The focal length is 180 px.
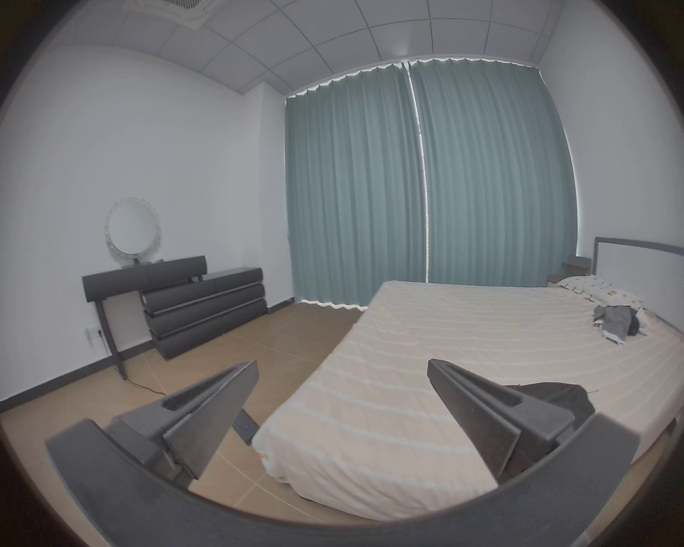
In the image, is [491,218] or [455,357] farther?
[491,218]

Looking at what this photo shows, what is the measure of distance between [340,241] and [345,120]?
56.25 inches

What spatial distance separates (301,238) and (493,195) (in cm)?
215.3

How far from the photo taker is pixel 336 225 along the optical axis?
6.721ft

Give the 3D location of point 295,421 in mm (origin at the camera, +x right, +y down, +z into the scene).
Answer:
(-97, 317, 328)

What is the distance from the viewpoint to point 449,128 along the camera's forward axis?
135.6cm

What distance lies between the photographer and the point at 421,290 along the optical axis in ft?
4.164

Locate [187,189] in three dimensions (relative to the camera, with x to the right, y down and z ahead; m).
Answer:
(-1.406, -0.772, 1.307)

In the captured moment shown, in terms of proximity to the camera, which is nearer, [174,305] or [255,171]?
[174,305]

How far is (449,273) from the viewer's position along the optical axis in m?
1.677

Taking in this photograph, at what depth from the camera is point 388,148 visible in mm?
1651

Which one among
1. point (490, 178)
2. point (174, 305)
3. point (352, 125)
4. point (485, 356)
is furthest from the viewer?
point (352, 125)

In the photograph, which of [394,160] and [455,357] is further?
[394,160]

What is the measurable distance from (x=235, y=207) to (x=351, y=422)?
217.9 cm

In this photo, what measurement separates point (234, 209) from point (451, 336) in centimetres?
221.3

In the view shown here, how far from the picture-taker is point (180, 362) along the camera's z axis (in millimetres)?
1031

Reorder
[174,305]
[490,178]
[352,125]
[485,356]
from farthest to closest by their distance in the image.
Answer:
[352,125], [490,178], [174,305], [485,356]

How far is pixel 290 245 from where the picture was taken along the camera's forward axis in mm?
2340

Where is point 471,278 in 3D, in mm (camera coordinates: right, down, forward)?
(1289, 44, 1591)

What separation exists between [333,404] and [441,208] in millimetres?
1817

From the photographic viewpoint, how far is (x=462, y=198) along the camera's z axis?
58.45 inches

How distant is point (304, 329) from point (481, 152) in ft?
7.906

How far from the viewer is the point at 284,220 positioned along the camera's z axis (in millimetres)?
2228
